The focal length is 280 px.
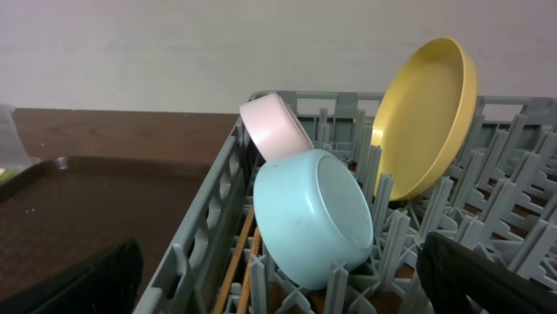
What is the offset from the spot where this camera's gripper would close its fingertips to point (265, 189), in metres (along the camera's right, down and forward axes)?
(-0.008, -0.009, 0.117)

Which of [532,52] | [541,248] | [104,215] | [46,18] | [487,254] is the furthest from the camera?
[46,18]

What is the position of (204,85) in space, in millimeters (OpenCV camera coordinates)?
(-151, -147, 596)

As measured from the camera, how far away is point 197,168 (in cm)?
42.7

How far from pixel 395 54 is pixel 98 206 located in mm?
549

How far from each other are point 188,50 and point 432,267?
1.898 feet

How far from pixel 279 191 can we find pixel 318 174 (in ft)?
0.103

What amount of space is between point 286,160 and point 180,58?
1.460 ft

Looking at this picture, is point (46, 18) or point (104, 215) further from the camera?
point (46, 18)

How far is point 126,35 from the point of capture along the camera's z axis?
561 millimetres

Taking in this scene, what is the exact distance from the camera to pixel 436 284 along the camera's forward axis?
8.6 cm

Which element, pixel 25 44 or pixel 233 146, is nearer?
pixel 233 146

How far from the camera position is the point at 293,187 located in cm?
20.4

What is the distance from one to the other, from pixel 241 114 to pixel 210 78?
30.8cm

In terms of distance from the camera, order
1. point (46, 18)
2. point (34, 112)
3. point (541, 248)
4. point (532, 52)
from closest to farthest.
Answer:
1. point (541, 248)
2. point (532, 52)
3. point (46, 18)
4. point (34, 112)

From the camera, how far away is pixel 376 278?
10.02 inches

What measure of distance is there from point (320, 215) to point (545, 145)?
0.422 meters

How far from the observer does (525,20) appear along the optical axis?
48.9cm

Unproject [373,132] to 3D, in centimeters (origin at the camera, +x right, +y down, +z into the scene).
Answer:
(13.2, -3.1, 37.9)

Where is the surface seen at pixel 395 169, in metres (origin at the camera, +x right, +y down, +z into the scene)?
(0.142, 0.017, 0.335)

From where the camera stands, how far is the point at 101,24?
1.826ft

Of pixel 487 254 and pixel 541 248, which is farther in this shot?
pixel 487 254

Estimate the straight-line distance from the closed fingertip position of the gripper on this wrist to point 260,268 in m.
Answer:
0.096

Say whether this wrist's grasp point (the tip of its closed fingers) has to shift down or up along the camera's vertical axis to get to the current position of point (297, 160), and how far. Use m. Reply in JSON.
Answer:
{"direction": "up", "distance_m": 0.031}

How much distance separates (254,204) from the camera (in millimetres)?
209

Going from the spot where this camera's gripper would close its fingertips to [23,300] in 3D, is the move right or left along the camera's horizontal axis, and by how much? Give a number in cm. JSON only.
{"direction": "left", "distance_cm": 5.1}

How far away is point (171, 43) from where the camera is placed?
1.834 ft
